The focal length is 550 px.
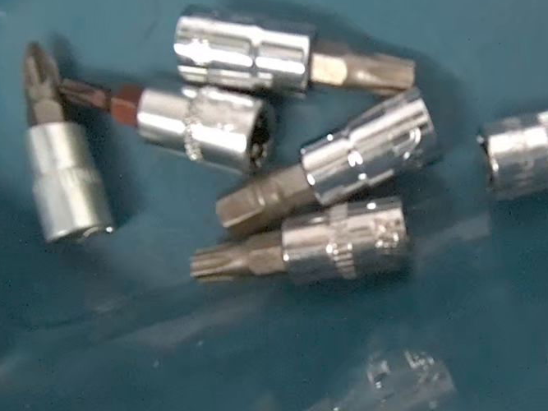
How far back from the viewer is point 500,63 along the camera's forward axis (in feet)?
0.291

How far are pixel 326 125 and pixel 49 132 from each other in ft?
0.154

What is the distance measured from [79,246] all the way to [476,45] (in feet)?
0.259

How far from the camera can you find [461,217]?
0.089 metres

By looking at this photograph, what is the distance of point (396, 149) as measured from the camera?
8.6cm

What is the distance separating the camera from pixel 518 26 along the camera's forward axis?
3.47 inches

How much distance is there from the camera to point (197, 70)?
97 millimetres

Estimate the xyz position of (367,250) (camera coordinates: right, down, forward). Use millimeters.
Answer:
(15, 7, 86)

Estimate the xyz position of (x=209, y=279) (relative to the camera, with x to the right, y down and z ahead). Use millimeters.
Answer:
(-10, 12, 99)

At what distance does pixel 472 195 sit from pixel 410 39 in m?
0.027

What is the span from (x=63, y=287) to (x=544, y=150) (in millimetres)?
88

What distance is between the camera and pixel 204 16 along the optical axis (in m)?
0.095

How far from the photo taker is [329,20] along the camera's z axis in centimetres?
9.8

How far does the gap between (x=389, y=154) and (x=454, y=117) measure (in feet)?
0.047

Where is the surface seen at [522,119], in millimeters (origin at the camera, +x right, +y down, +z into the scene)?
(39, -13, 81)

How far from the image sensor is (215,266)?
0.097 m

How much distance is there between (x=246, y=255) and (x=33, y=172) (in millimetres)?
40

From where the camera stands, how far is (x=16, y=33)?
0.381 ft
